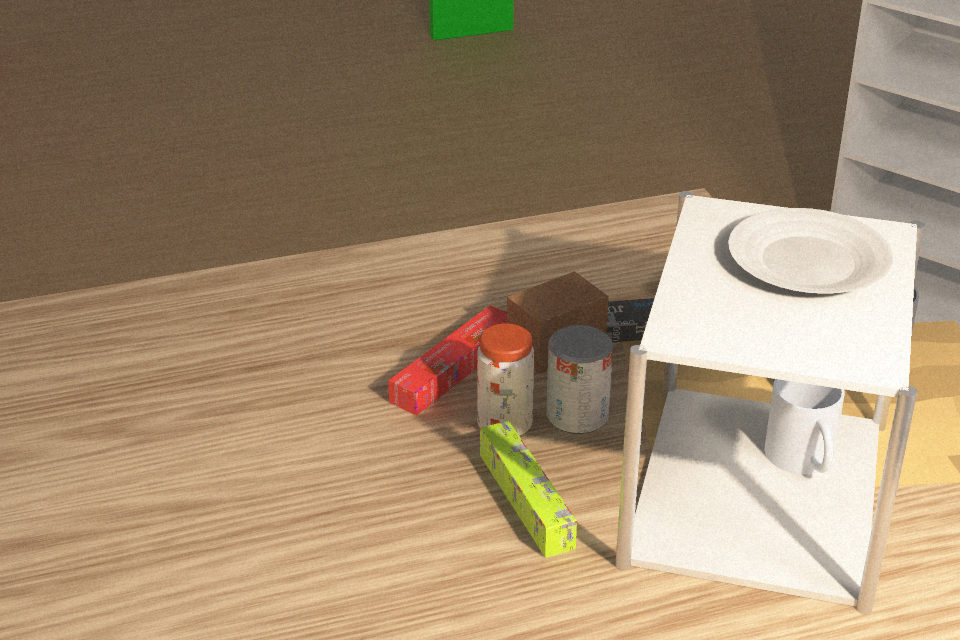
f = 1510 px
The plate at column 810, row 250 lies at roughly 5 feet from the camera.
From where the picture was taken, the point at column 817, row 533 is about 5 feet away.
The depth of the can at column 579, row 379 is 6 feet.
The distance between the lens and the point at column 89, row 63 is 15 feet.
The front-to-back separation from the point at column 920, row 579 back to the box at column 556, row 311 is 1 foot.
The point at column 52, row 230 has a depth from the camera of 12 feet.
